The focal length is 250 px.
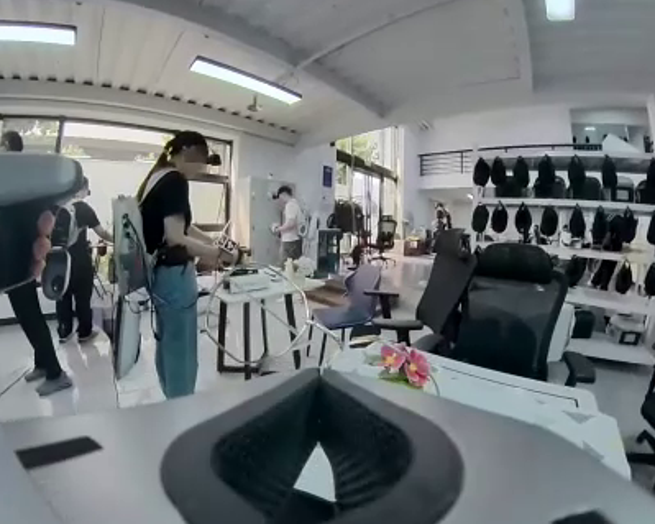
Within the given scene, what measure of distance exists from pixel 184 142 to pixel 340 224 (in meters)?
4.33

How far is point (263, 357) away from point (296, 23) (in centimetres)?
294.6

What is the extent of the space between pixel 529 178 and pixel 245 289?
97.23 inches

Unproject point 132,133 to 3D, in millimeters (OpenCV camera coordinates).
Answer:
(-2912, -1883, 2853)

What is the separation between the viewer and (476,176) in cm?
206.9

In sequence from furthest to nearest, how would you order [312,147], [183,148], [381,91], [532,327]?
1. [312,147]
2. [381,91]
3. [183,148]
4. [532,327]

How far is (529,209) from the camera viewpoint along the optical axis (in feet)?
6.00

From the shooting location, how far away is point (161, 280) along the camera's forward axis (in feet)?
3.42

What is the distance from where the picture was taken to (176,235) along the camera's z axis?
1.03 metres

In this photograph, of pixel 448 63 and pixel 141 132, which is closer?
pixel 448 63

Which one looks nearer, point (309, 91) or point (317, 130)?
point (309, 91)

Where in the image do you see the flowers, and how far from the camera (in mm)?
(403, 365), 390 mm

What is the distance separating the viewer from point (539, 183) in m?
1.75

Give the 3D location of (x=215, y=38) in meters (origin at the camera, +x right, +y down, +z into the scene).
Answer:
(-0.929, -1.847, 1.512)

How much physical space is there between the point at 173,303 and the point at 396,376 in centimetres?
110.0

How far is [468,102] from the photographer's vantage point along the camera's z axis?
2.43 m

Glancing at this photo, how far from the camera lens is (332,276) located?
471.7 centimetres

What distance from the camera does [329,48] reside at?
1.76 metres
